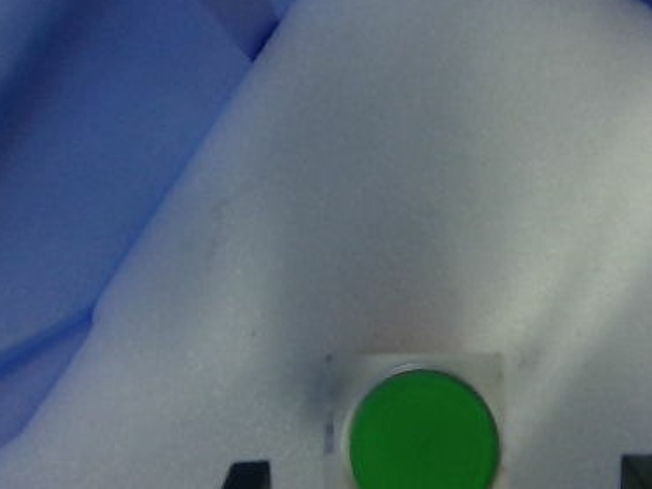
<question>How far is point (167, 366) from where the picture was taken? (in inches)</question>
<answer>8.5 inches</answer>
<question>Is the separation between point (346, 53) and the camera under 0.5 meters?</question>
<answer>yes</answer>
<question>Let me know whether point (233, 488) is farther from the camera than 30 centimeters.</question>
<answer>no</answer>
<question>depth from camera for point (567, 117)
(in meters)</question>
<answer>0.210 meters</answer>
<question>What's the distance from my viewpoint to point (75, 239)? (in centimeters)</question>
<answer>16.2 centimeters</answer>
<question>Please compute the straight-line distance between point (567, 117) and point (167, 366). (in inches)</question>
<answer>4.9 inches</answer>
